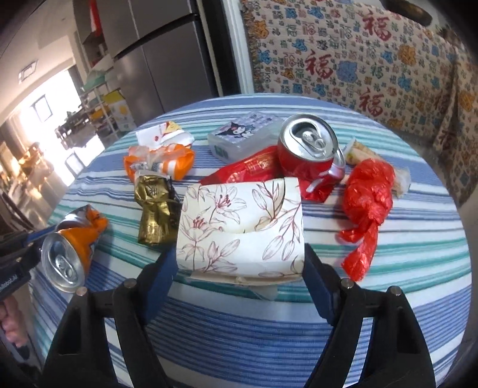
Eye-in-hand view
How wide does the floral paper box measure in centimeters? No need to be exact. Around 8 cm.
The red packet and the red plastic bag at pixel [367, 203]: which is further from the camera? The red packet.
